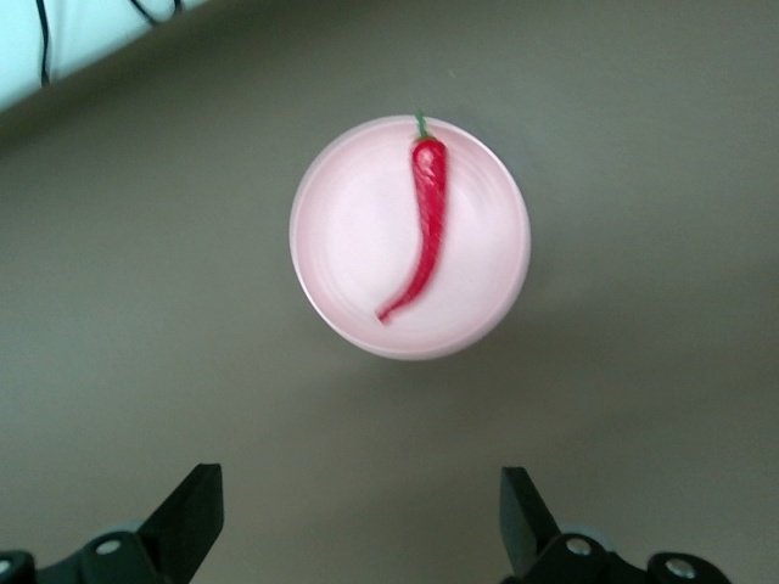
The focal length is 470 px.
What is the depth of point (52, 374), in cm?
47.9
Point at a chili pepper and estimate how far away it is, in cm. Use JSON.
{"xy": [429, 155], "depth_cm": 38.1}
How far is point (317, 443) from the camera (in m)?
0.45
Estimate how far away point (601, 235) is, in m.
0.39
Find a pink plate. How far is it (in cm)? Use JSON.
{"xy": [356, 237], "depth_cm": 40.7}
